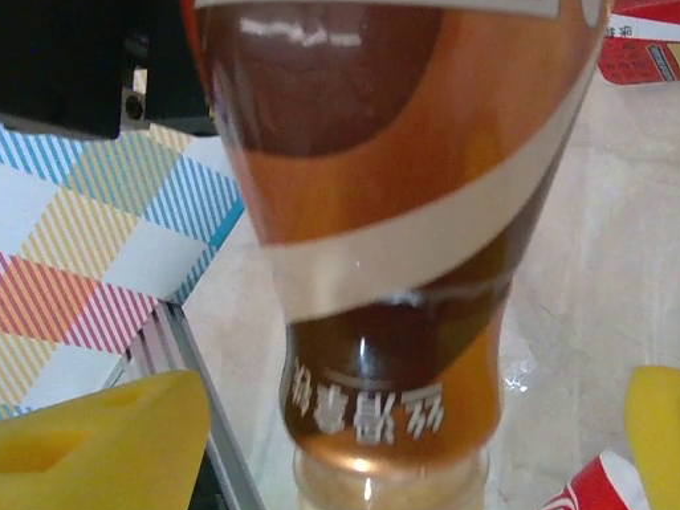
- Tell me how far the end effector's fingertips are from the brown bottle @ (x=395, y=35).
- 6.6 cm
